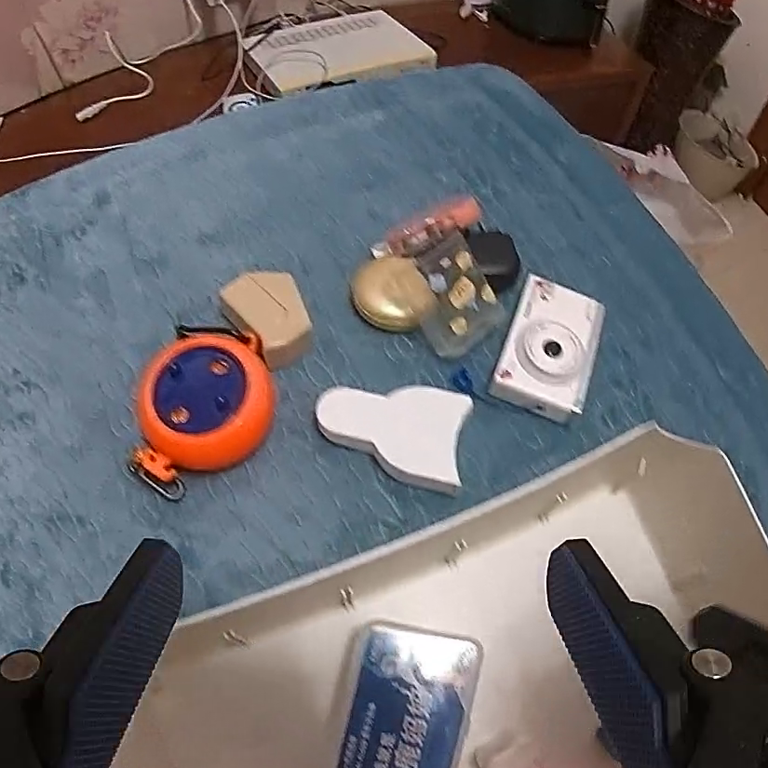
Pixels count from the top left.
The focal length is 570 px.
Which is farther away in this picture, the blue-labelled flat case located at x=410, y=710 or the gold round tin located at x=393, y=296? The gold round tin
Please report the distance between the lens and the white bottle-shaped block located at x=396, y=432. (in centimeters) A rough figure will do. 31 cm
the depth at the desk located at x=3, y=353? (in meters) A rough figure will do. 0.34 m
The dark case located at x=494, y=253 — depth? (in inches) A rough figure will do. 14 in
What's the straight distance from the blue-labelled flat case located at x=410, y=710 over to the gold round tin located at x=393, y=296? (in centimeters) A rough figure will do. 23 cm
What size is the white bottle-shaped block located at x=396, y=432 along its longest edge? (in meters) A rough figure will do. 0.08 m
